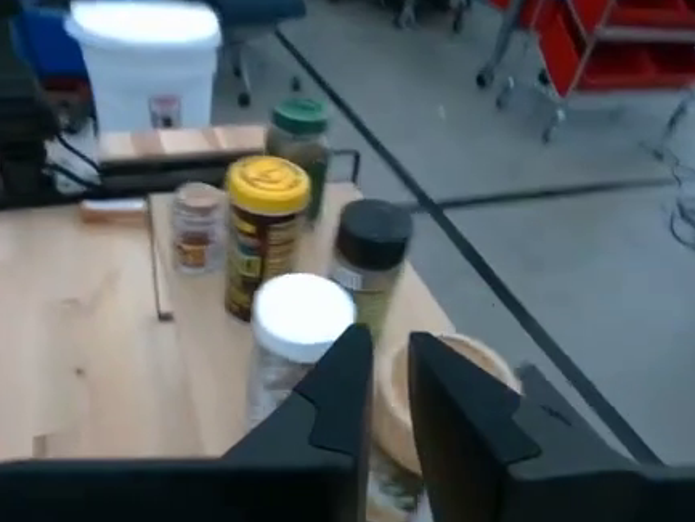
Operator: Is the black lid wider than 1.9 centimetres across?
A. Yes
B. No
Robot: A
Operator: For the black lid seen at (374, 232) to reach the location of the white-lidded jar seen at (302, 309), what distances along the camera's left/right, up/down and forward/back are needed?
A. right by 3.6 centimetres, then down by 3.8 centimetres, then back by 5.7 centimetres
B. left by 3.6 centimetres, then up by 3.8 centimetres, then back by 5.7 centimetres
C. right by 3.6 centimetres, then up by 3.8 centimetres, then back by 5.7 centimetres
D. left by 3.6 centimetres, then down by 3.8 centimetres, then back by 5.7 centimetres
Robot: D
